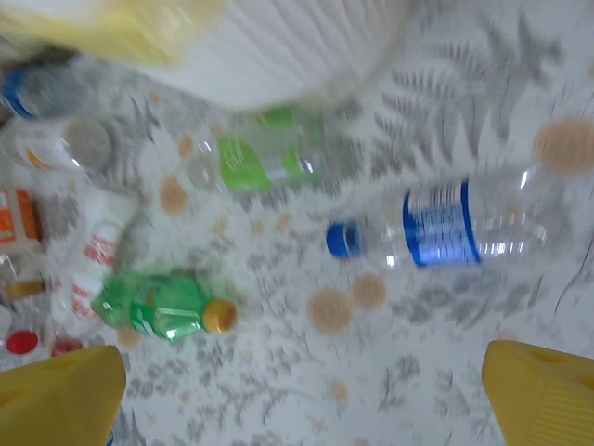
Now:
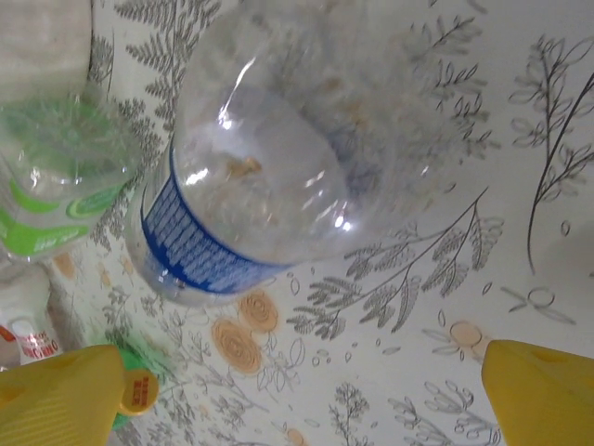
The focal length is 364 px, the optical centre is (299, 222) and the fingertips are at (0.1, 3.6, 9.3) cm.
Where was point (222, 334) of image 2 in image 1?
[321, 300]
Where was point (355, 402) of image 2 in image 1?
[410, 369]
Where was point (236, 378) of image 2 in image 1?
[309, 335]
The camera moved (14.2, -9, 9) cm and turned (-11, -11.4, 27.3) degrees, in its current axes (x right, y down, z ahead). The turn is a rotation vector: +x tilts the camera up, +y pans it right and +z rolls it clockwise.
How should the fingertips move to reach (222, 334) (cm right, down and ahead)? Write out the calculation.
Match in image 1: (321, 300)
Lens distortion: small
With the camera's turn undone = (321, 300) rotated by (11, 11.4, -27.3) degrees = (410, 197)
Shift in x = 410 - 222 = 188 px
Pixels from centre = 410 - 299 = 111 px
Depth = (focal length × move right - pixels from centre × move ahead) / shift = (364 × 14.2 - 111 × 9) / 188 = (5168.8 - 999) / 188 = 4169.8 / 188 = 22.2 cm
Right of the camera = (x - centre x) × depth / focal length = (222 - 299) × 22.2 / 364 = -4.7 cm
Down from the camera = (y - centre y) × depth / focal length = (334 - 222) × 22.2 / 364 = 6.8 cm
From the fingertips = (right, down, depth) - fingertips = (-4.7, 6.8, 22.2) - (0.1, 3.6, 9.3) = (-4.8, 3.2, 12.9) cm
Between the fingers? no
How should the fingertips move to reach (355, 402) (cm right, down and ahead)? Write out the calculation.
Match in image 1: (410, 369)
Lens distortion: small
With the camera's turn undone = (410, 369) rotated by (11, 11.4, -27.3) degrees = (530, 218)
Shift in y = 218 - 402 = -184 px
Pixels from centre = 218 - 222 = -4 px
Depth = (focal length × move down - pixels from centre × move ahead) / shift = (364 × (-9) - (-4) × 9) / (-184) = (-3276 - (-36)) / (-184) = -3240 / (-184) = 17.6 cm
Right of the camera = (x - centre x) × depth / focal length = (355 - 299) × 17.6 / 364 = 2.7 cm
Down from the camera = (y - centre y) × depth / focal length = (402 - 222) × 17.6 / 364 = 8.7 cm
From the fingertips = (right, down, depth) - fingertips = (2.7, 8.7, 17.6) - (0.1, 3.6, 9.3) = (2.6, 5.1, 8.3) cm
Between the fingers? no
